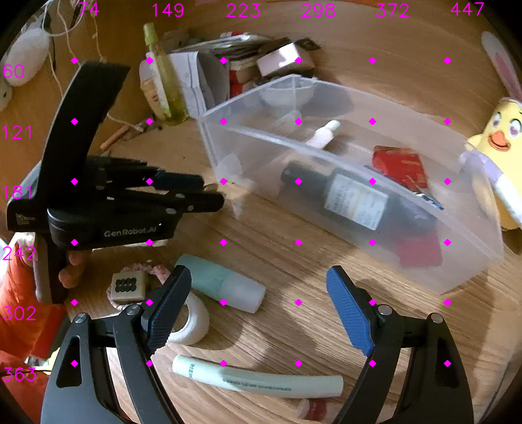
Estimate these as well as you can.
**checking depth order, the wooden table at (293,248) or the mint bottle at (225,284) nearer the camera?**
the mint bottle

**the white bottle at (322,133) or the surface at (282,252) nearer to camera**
the surface at (282,252)

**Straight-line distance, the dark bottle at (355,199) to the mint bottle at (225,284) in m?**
0.102 m

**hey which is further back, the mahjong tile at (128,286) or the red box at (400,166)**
the red box

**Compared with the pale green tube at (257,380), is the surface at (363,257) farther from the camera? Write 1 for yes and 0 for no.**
1

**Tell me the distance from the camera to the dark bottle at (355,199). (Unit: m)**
0.116 m

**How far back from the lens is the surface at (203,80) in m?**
0.244 m

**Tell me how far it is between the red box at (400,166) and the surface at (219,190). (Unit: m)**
0.191 m

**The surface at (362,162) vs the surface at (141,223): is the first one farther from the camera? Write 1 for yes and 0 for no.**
1

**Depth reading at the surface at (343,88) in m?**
0.189 m

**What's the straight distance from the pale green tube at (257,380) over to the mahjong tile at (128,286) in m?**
0.118 m

